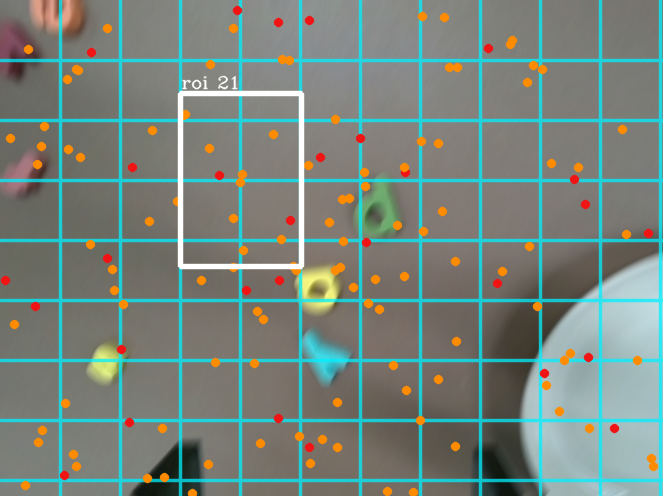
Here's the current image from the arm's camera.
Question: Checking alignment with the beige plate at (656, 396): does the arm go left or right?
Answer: Right

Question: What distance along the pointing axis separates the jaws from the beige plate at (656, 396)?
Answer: 11.3 centimetres

